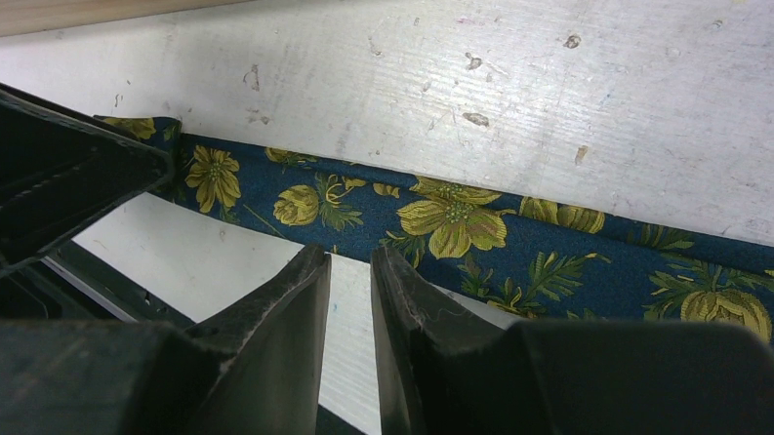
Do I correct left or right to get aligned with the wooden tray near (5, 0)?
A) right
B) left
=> B
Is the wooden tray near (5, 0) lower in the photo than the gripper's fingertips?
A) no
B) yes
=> A
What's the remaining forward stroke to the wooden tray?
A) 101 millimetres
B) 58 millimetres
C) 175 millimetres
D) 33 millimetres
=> C
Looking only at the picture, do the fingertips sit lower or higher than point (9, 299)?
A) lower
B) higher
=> B
